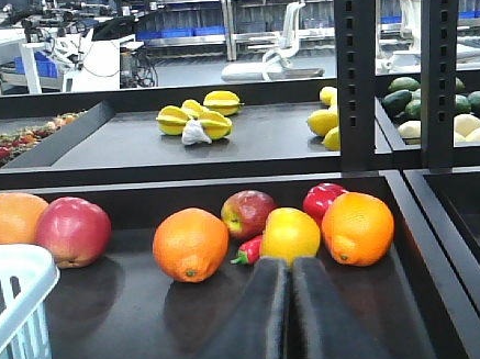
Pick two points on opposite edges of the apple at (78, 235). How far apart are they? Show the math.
True span ≈ 9.5 cm
Opposite edges: (49, 203), (98, 257)
Span in pixels = √((98 − 49)² + (257 − 203)²) = 73 px
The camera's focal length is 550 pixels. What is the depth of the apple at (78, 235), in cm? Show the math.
Distance = focal length × true span / span in pixels = 550 × 9.5 / 73 = 71.6 cm
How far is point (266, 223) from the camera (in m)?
0.696
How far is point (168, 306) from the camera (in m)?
0.641
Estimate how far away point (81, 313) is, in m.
0.639
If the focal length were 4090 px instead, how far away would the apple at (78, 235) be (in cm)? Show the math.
Distance = focal length × true span / span in pixels = 4090 × 9.5 / 73 = 532.3 cm
